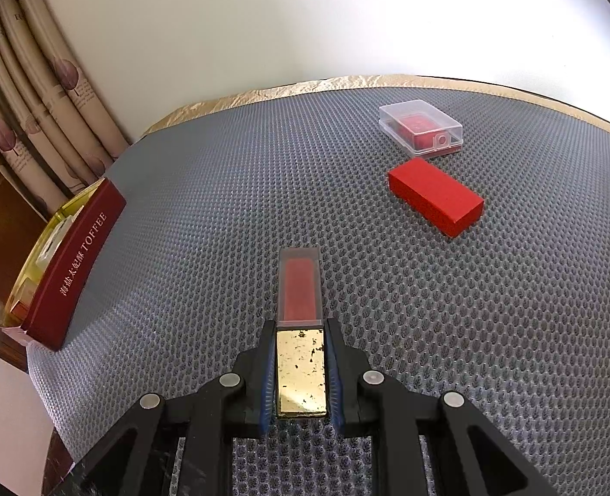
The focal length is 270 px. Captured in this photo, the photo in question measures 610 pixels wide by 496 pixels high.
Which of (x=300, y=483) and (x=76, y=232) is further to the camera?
(x=76, y=232)

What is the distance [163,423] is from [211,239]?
14.8 cm

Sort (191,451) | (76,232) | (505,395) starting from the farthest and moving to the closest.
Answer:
(76,232) > (505,395) > (191,451)

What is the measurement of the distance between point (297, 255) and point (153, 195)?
23.5cm

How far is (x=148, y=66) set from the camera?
0.452 meters

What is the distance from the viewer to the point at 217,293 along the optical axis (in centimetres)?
15.7

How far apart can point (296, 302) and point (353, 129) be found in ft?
0.614

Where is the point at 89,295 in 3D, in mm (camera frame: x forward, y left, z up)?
(202, 217, -44)

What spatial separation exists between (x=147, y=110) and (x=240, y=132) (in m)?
0.516

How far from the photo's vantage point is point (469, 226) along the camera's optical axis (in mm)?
134

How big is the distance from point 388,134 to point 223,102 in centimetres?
36.6

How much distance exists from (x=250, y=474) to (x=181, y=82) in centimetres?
68.2

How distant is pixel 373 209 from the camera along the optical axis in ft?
0.543

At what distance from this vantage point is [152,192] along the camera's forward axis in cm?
28.5

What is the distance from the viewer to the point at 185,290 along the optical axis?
0.543 ft

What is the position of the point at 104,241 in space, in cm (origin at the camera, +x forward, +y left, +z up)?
(25.9, 24.6, 1.3)

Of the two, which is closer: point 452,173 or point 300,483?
point 300,483

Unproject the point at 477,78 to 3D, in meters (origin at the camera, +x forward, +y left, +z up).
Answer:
(0.274, -0.255, 0.258)

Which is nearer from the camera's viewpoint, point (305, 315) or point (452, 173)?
point (305, 315)

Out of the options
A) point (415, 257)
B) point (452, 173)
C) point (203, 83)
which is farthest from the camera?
point (203, 83)

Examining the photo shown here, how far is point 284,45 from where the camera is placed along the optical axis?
358 mm

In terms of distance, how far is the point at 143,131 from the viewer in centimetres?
66.3

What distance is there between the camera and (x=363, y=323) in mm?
119
